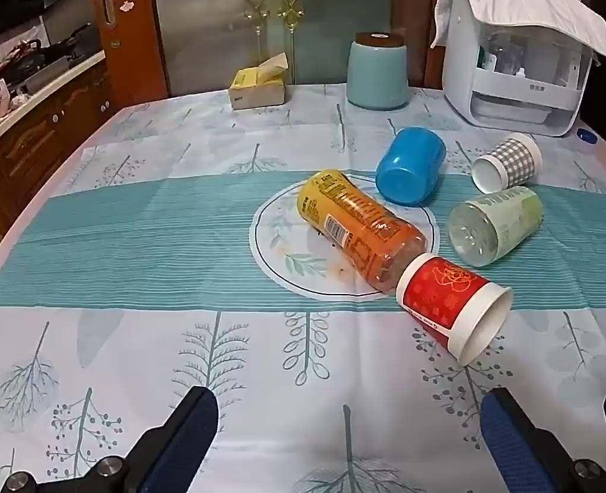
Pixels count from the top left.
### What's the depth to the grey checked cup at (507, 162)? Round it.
Approximately 0.40 meters.

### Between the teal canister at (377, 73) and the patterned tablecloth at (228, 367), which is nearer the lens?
The patterned tablecloth.

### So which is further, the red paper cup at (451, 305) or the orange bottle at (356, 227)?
The orange bottle.

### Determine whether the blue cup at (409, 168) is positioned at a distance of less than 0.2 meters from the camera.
No.

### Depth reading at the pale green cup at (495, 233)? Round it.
Approximately 0.30 meters.

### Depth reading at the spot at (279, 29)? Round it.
Approximately 0.71 meters.

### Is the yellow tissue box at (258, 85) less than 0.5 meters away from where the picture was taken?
No.

